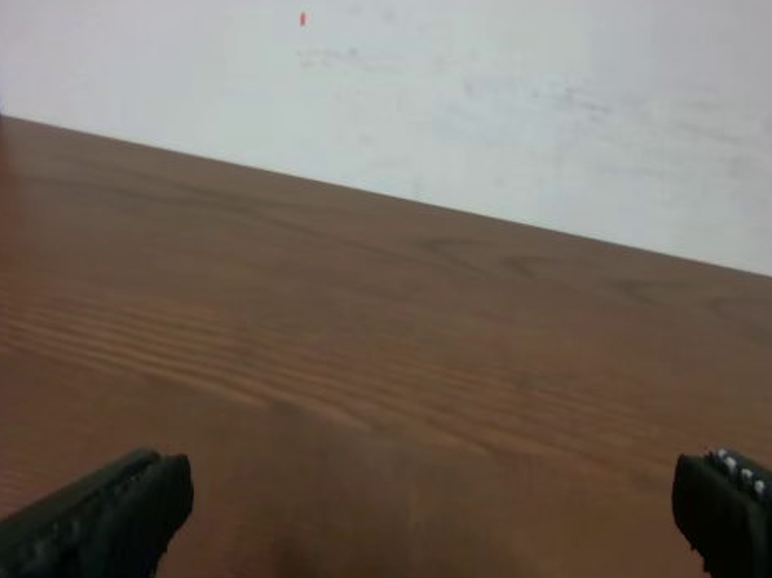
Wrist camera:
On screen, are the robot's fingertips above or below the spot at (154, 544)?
Above.
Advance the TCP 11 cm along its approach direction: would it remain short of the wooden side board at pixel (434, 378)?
Yes.
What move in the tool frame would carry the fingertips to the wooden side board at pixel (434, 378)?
Left: 0.1 cm, then down: 15.3 cm, then forward: 24.8 cm.
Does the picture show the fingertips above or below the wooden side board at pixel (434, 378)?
Below.
